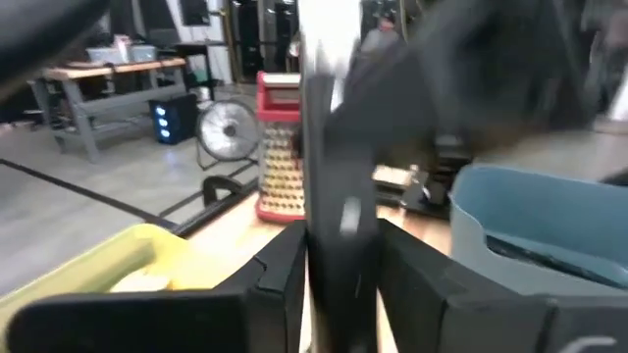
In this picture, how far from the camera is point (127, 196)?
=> Point (127, 196) sits about 243.5 centimeters away.
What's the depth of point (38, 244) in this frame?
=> 190.5 centimeters or so.
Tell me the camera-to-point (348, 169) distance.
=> Point (348, 169) sits about 9.2 centimeters away.
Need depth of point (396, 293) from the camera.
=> Looks like 8.2 centimeters.
